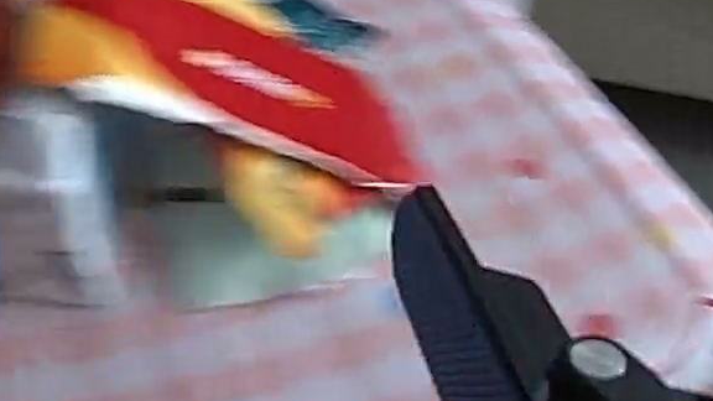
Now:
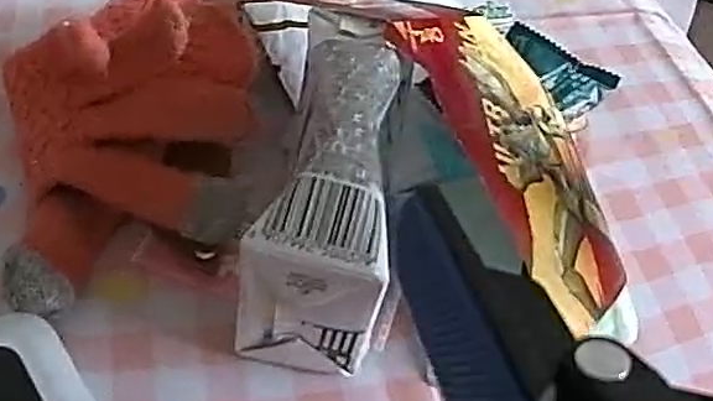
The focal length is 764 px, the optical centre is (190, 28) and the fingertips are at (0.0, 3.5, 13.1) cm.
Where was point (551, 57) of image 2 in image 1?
[309, 9]
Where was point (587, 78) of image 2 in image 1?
[348, 24]
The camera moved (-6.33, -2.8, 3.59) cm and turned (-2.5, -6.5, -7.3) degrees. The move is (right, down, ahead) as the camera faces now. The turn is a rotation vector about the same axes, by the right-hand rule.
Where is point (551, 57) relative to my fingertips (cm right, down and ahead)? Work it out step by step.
Same point in image 1: (309, 9)
Lens distortion: too large to triangulate
Depth by eye ≈ 29.5 cm
Right of the camera ≈ 15.1 cm
Down from the camera ≈ 1.2 cm
Offset = (right, down, depth) − fingertips = (15.1, 1.2, 29.5) − (0.0, 3.5, 13.1) = (15.1, -2.3, 16.4) cm
Between the fingers? no
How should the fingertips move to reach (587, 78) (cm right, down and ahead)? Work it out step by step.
Same point in image 1: (348, 24)
Lens distortion: too large to triangulate
Depth by eye ≈ 28.7 cm
Right of the camera ≈ 16.5 cm
Down from the camera ≈ 2.1 cm
Offset = (right, down, depth) − fingertips = (16.5, 2.1, 28.7) − (0.0, 3.5, 13.1) = (16.5, -1.4, 15.6) cm
Between the fingers? no
